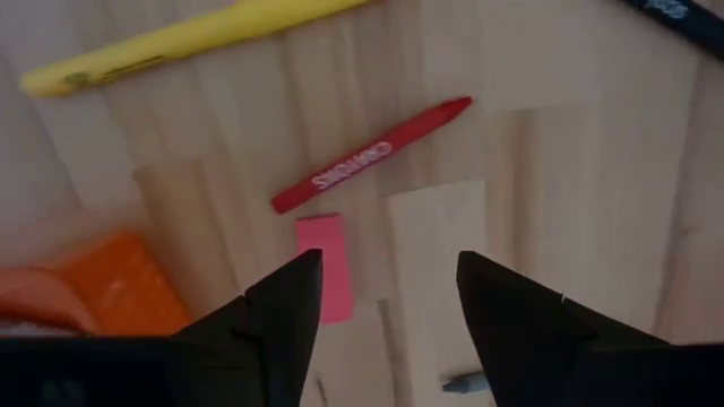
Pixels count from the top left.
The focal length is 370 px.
To land on the yellow stick at [181, 40], should the red crayon at [368, 158] move up or down on screen?
Answer: up
Relative to the yellow stick at [181, 40], tell me if the red crayon at [368, 158] is right or left in the image.
Answer: right
Which sideways direction is toward the orange bin at [102, 283] for the gripper, left or right?
Answer: left
In the camera frame, which vertical direction should the end effector take to reach the orange bin at [102, 283]: down or up?
Answer: down
